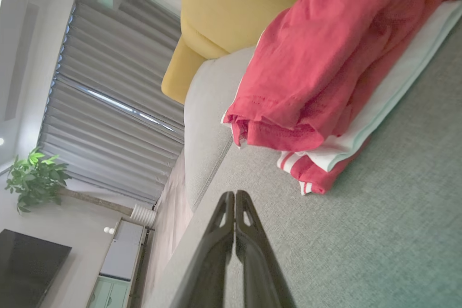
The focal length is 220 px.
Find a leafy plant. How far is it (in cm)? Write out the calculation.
Position in the image: (35, 181)
Edges: (30, 152), (42, 202)
Apparent span = sqrt((42 - 30)^2 + (202 - 152)^2) = 51 px
Physical span ≈ 68.3 cm
Distance from the camera = focal length * physical span / apparent span = 220 * 68.3 / 51 = 294.6 cm
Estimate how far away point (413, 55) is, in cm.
13.6
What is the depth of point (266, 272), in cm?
6.3
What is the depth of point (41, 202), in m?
2.924
